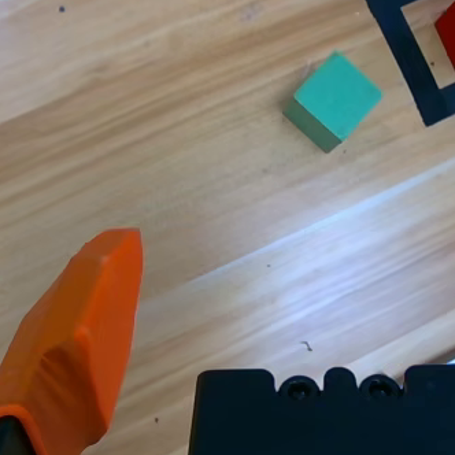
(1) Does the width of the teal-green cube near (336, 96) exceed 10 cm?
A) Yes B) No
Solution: B
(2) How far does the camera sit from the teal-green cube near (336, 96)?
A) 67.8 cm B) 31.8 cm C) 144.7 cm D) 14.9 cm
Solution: B
